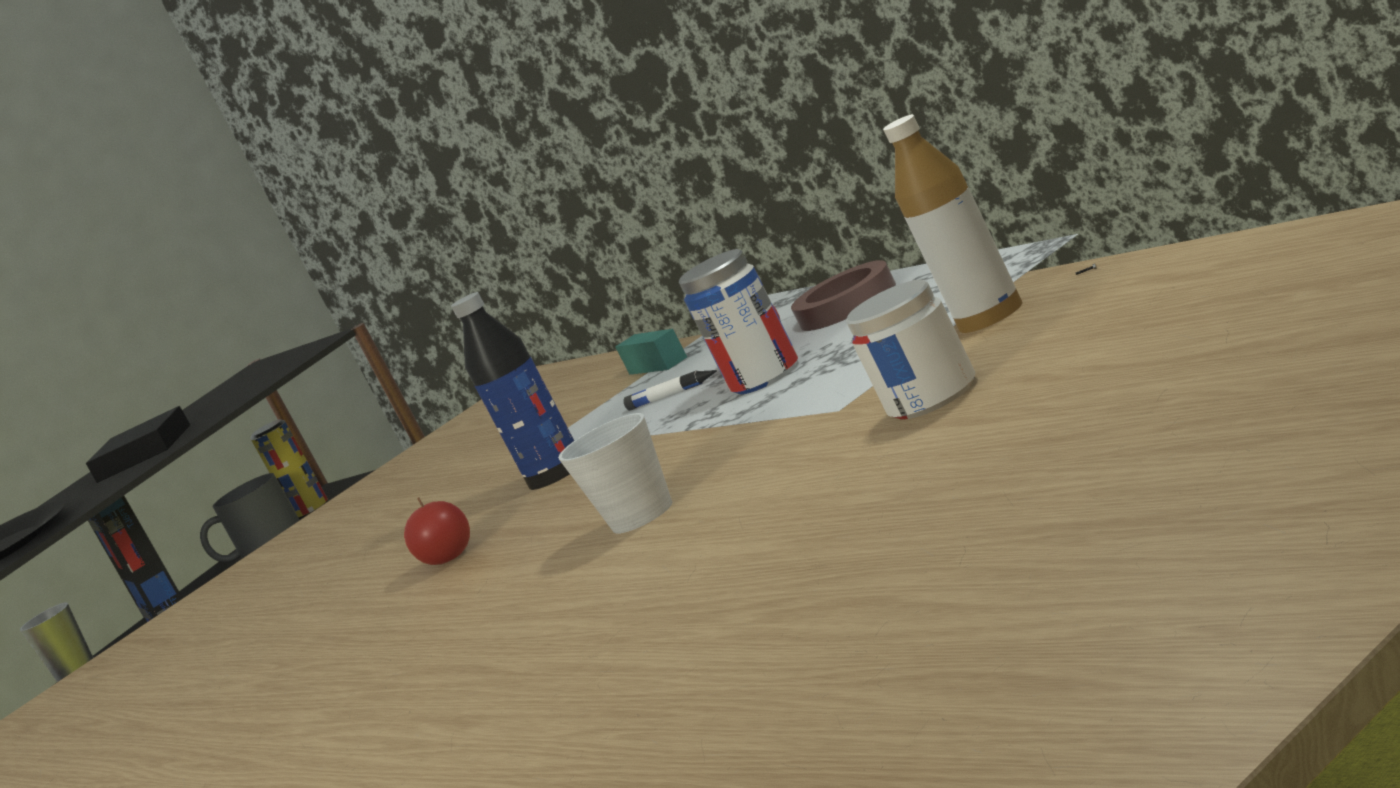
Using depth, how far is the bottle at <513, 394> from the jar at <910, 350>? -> About 0.53 metres
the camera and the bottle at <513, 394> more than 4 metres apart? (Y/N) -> N
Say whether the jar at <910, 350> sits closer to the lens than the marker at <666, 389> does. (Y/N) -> Y
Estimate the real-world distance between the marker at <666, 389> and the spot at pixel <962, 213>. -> About 0.47 metres
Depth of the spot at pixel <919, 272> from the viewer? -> About 2.65 metres
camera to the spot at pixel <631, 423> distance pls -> About 2.29 metres
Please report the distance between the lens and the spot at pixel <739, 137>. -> About 5.46 metres
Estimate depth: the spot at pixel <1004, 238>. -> About 5.20 metres
